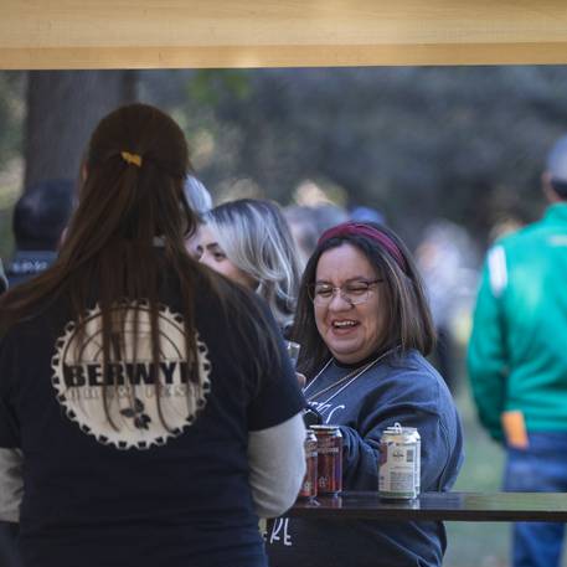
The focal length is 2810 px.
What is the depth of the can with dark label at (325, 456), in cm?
660.2
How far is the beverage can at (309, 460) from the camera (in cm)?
651.3
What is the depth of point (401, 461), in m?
6.528
